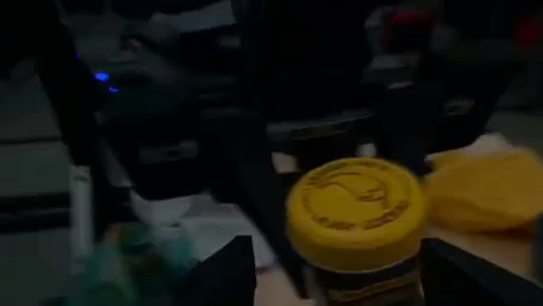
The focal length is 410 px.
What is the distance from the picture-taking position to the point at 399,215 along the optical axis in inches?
4.84

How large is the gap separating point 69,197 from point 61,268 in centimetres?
126.9

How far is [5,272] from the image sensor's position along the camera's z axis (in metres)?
1.756

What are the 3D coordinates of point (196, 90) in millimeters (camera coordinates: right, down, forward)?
(-32, -26, 183)

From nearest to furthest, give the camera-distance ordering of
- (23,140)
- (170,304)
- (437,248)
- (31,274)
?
(170,304), (437,248), (31,274), (23,140)

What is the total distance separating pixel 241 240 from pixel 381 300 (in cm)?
6.1

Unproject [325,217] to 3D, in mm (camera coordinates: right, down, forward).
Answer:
(17, 20, 128)

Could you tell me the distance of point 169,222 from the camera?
588 millimetres

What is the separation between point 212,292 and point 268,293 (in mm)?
473

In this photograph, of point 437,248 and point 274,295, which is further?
point 274,295

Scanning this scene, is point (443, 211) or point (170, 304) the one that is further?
point (443, 211)

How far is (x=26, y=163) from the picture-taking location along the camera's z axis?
2423 mm

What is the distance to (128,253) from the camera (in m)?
0.464

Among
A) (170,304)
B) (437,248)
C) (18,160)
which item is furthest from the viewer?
(18,160)

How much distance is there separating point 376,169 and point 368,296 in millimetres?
43

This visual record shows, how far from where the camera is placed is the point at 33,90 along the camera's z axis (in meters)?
3.416

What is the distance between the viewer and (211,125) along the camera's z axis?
6.69 inches

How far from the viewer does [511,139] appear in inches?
104.61

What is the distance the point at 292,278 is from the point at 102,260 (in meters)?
0.393

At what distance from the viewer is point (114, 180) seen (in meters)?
0.642

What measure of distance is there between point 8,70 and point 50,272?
2.539 m

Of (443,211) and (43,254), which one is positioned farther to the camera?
(43,254)

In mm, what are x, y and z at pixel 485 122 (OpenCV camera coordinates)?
(113, -16, 211)
